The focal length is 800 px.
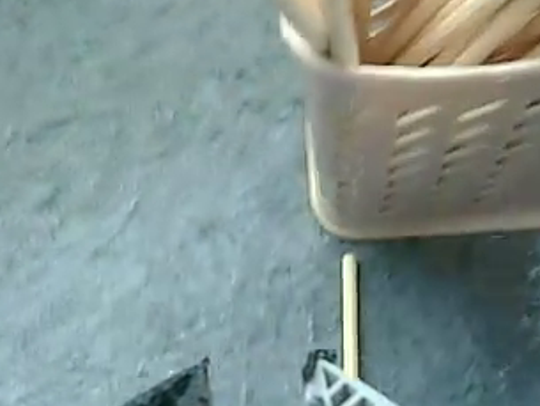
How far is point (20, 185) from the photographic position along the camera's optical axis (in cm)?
34.9

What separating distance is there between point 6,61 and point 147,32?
0.220 feet

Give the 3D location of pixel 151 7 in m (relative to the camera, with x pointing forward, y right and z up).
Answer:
(0.370, -0.054, 0.088)

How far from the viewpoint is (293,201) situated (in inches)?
13.15

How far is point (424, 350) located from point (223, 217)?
9.8 centimetres

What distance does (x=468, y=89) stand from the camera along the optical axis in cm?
18.3

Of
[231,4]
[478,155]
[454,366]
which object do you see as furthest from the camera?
[231,4]

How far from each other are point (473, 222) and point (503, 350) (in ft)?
0.17

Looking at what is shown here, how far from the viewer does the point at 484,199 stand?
0.28 meters

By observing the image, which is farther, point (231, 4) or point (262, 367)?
point (231, 4)

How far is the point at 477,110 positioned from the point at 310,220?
0.14 m

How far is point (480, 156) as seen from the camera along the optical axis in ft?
0.76

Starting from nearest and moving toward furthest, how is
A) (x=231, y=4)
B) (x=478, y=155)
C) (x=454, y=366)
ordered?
(x=478, y=155) → (x=454, y=366) → (x=231, y=4)

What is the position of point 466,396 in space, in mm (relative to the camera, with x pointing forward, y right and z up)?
(303, 75, -73)

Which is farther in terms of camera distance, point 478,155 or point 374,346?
point 374,346

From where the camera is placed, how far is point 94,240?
337 millimetres

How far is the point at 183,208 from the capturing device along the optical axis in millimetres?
338

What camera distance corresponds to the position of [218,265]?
328 mm

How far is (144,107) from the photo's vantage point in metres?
0.35

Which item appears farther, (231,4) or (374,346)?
(231,4)

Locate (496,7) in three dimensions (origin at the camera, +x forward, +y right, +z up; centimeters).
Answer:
(18.1, 4.9, 4.2)

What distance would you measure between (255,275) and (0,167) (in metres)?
0.13

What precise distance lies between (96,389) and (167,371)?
0.098 feet
